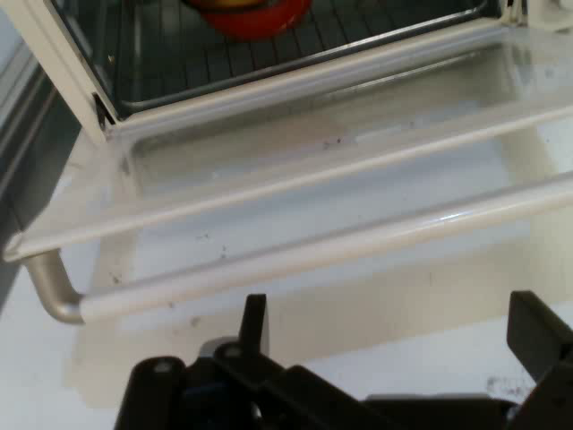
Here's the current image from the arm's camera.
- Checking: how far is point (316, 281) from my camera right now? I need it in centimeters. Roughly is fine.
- Along the camera's viewing axis, point (316, 281) is 43cm out.
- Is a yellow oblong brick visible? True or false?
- false
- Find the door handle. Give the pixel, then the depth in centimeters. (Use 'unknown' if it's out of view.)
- (295, 260), 30cm
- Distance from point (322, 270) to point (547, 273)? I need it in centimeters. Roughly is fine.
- Between point (547, 273) and point (322, 270), the distance is 16cm.
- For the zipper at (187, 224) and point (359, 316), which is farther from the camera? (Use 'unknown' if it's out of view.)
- unknown
